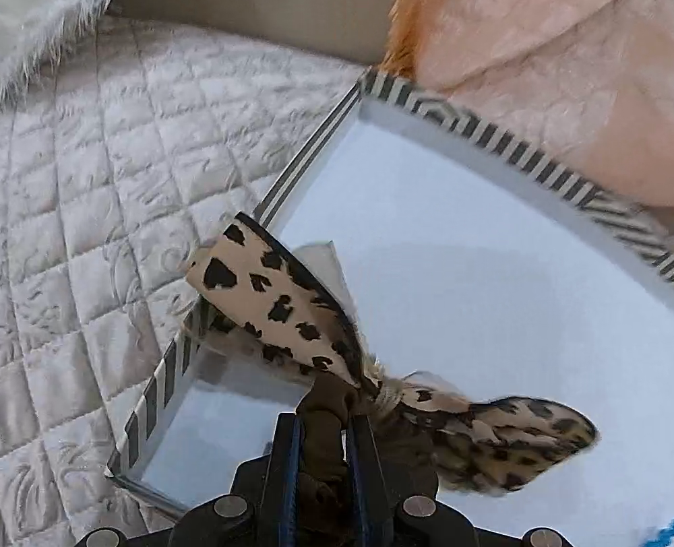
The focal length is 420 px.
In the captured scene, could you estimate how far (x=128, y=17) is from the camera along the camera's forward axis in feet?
0.99

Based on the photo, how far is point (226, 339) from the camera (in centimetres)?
12.9

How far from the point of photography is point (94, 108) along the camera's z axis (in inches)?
8.37

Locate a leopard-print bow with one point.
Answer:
(299, 321)

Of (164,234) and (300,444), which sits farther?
(164,234)

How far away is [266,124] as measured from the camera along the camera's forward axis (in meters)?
0.23

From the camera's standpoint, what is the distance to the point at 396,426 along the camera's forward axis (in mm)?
129

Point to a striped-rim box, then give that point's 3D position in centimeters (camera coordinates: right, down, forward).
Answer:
(663, 254), at (20.2, -2.0, 20.0)

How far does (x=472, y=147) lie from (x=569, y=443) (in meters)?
0.17

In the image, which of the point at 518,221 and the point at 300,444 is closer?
the point at 300,444

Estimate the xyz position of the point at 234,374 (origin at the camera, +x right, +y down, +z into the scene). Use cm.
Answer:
(-3.8, 3.7, 14.7)

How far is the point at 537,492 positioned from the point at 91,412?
190mm

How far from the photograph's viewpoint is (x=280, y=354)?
12.5 cm

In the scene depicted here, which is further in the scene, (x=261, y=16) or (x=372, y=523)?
(x=261, y=16)

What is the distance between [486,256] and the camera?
205mm

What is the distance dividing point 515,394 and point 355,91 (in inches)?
6.72

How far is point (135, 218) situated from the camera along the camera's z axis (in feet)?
0.59

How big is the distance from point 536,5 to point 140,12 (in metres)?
0.33

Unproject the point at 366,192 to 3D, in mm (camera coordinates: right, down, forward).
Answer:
(15, -41, 207)
